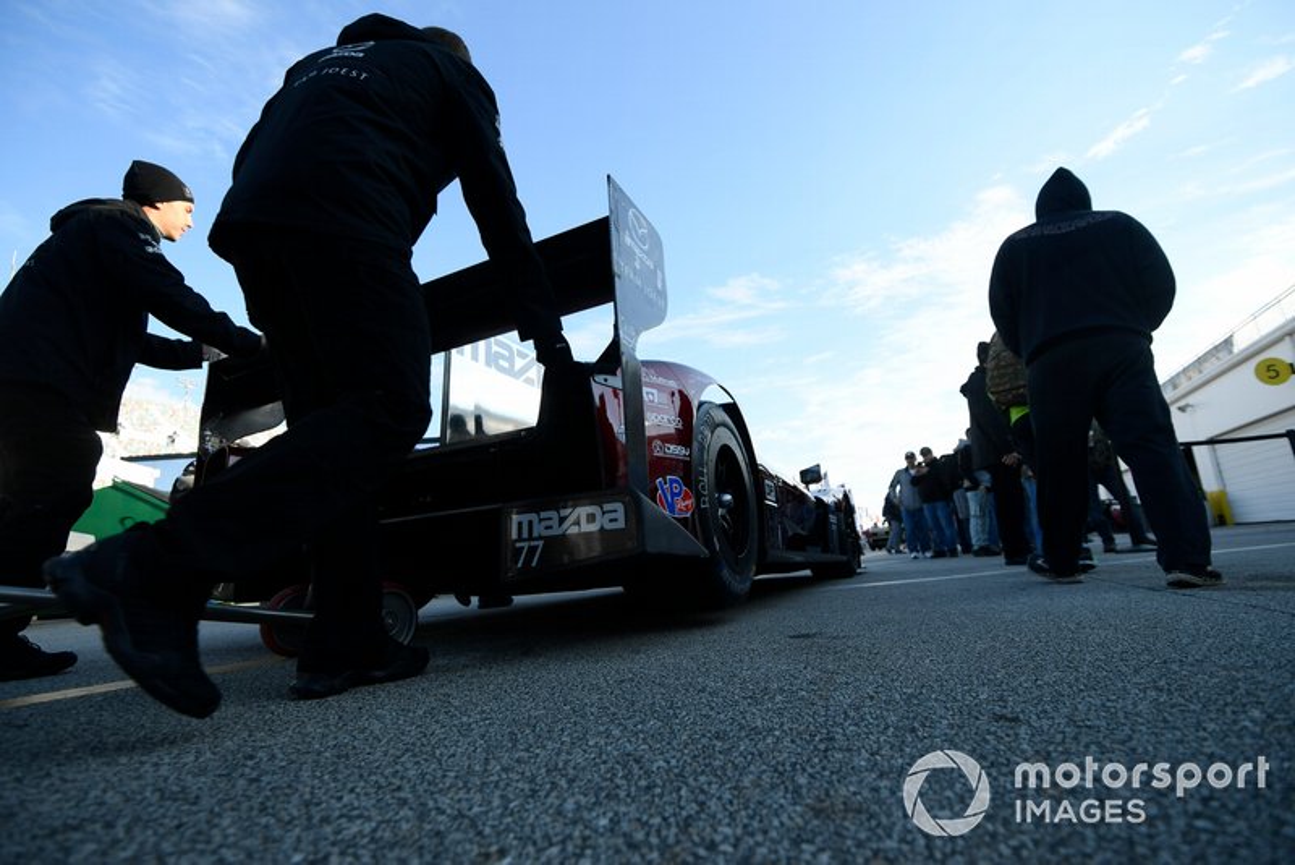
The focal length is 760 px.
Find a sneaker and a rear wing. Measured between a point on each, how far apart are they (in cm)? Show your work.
Sneaker: pixel (138, 621), depth ≈ 127.6 cm
Rear wing: pixel (488, 313), depth ≈ 289.9 cm
Offset in the image plane ≈ 81.1 cm
Depth offset = 289.9 − 127.6 = 162.3 cm
Straight-line distance = √(offset in the image plane² + depth offset²) = √(81.1² + 162.3²) = 181.4 cm
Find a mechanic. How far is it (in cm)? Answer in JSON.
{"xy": [327, 355], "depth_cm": 158.6}
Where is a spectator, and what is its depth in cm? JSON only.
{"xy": [1096, 373], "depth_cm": 277.1}
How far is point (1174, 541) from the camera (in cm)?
252.7
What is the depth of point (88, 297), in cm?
222.8
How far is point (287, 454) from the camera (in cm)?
145.1
